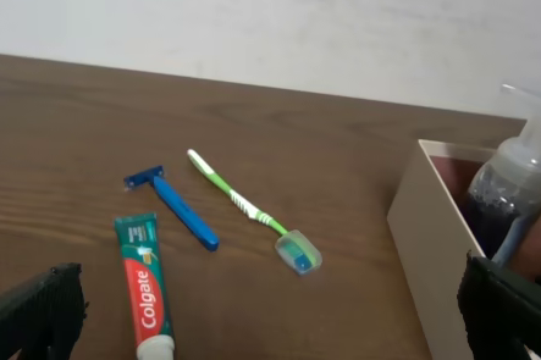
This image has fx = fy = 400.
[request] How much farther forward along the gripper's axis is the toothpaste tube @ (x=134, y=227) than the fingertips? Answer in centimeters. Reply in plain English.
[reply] The approach-axis offset between the TCP and the toothpaste tube @ (x=134, y=227) is 18.5cm.
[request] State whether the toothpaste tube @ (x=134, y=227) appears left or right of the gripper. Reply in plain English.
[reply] To line up with the toothpaste tube @ (x=134, y=227), the gripper must shift left.
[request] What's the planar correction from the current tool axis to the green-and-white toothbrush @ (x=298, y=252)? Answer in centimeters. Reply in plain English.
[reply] The in-plane displacement from the gripper axis to the green-and-white toothbrush @ (x=298, y=252) amounts to 2.7cm right and 14.7cm down.
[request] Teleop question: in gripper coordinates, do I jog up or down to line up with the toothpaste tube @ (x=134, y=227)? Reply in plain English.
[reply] In the end effector's frame, pointing straight at the toothpaste tube @ (x=134, y=227) requires the gripper to move down.
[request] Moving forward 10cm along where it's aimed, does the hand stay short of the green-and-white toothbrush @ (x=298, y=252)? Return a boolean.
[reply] true
